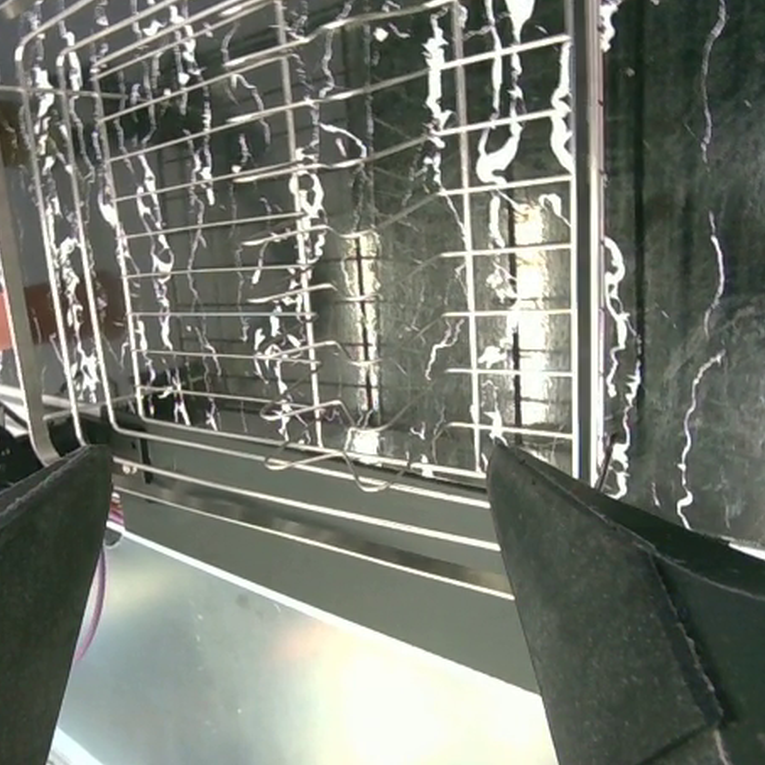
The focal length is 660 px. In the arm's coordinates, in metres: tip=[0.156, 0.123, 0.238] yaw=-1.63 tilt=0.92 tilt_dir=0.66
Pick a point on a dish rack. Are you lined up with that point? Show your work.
Dish rack: at (326, 164)
Going straight down, the gripper lands at: (613, 324)
Error right in the image ≈ -0.174 m
Error up in the image ≈ 0.083 m
Image right, in the arm's axes = (cos(yaw), sin(yaw)) = (cos(-1.63), sin(-1.63)) = (-0.059, -0.998)
Image up, in the arm's axes = (-sin(yaw), cos(yaw)) = (0.998, -0.059)
Move = error right × image right + error up × image up = -0.174 × (-0.059, -0.998) + 0.083 × (0.998, -0.059) = (0.093, 0.169) m
Goal = tip + move = (0.156, 0.123) + (0.093, 0.169) = (0.249, 0.292) m
Distance to move = √(0.093² + 0.169²) = 0.193 m
Lined up (within 0.02 m)? 0.193 ≥ 0.02, so no
